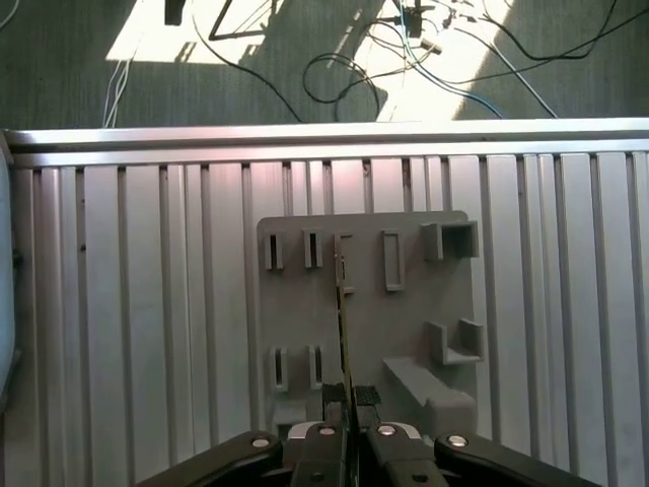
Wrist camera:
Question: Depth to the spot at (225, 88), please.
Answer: Roughly 123.0 cm

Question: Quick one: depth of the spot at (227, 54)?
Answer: Roughly 123.4 cm

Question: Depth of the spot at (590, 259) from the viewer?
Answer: Roughly 40.8 cm

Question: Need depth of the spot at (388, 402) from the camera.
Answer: Roughly 38.4 cm

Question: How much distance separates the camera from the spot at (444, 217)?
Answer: Roughly 39.3 cm

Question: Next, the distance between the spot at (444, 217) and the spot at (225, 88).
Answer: Roughly 104.4 cm

